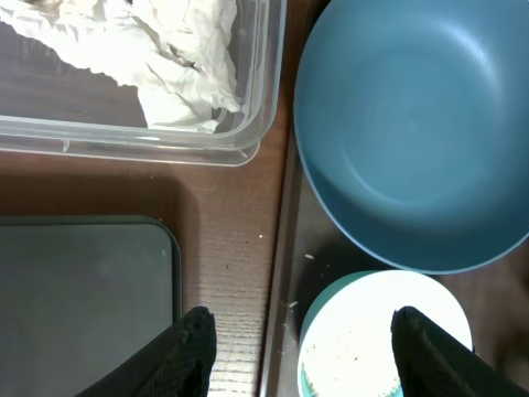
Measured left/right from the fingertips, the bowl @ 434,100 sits 10.3 cm right.
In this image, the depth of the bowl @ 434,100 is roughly 27.5 cm.
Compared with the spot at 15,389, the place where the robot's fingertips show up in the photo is higher.
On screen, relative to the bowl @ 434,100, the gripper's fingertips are lower.
